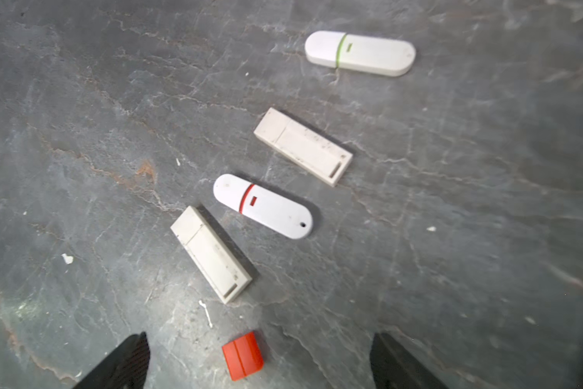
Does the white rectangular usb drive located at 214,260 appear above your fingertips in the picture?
yes

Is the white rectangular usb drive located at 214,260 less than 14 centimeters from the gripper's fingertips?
yes

